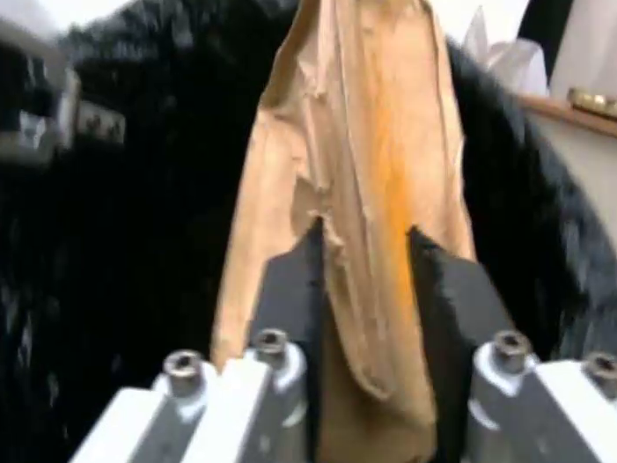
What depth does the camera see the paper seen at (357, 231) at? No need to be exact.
13 centimetres.
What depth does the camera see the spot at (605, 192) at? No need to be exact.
73 centimetres.
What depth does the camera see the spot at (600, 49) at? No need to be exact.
105 centimetres.
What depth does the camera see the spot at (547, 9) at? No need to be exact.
110 centimetres.
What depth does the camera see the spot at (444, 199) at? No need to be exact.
15 centimetres.
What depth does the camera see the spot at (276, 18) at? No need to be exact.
24 centimetres.
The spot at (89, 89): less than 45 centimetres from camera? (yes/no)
Yes.
